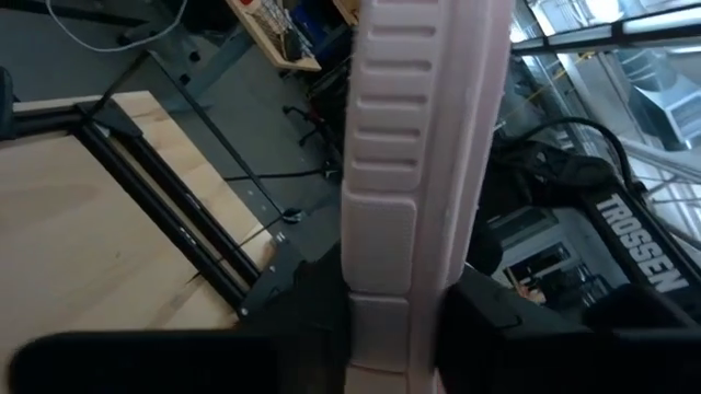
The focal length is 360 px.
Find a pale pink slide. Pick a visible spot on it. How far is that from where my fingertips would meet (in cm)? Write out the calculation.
Where the fingertips would meet: pixel (385, 261), depth ~ 11.0 cm
Pale pink slide: pixel (432, 43), depth ~ 6.4 cm
Ahead = object depth - fingertip depth = 6.4 - 11.0 = -4.6 cm
Right of the fingertips ~ 0.4 cm
Down from the fingertips ~ -4.7 cm
Distance = sqrt(ahead**2 + right**2 + down**2) = sqrt((-4.6)**2 + 0.4**2 + (-4.7)**2) = 6.6 cm
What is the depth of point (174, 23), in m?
2.20
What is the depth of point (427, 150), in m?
0.07
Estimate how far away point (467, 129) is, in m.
0.07
